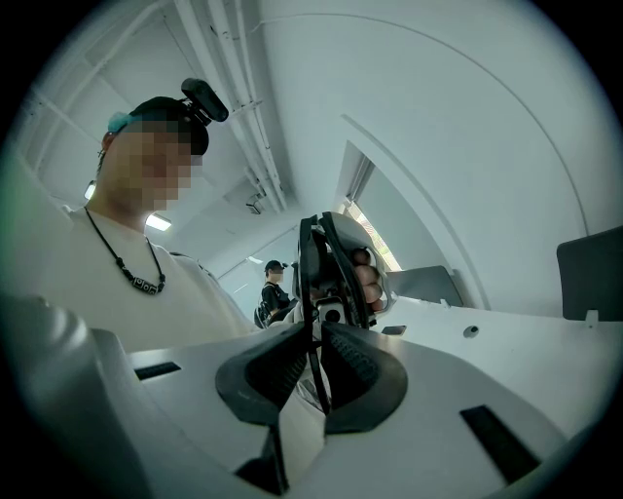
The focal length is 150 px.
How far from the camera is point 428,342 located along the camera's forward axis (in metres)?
0.479

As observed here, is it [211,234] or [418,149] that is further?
[211,234]

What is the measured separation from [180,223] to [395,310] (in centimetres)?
361.5

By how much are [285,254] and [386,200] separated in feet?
6.405

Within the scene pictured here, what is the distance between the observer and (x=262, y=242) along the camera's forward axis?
8.520ft

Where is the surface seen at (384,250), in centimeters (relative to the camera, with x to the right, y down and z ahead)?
(73.0, 1.2, 141.1)

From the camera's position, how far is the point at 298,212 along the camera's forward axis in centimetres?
268.4

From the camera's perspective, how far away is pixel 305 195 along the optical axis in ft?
6.871

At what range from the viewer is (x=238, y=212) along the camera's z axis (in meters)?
2.616

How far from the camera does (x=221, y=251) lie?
2.540m

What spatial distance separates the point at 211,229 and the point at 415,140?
126.40 inches

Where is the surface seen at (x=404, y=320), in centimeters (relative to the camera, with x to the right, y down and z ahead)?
(55.3, 42.9, 76.0)

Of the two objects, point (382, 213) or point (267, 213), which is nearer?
point (382, 213)

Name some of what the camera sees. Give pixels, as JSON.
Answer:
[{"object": "glasses", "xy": [307, 292]}]

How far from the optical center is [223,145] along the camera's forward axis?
1571 mm

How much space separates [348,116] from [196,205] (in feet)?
9.315

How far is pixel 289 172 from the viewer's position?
7.042 ft

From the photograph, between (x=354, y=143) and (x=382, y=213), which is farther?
(x=382, y=213)
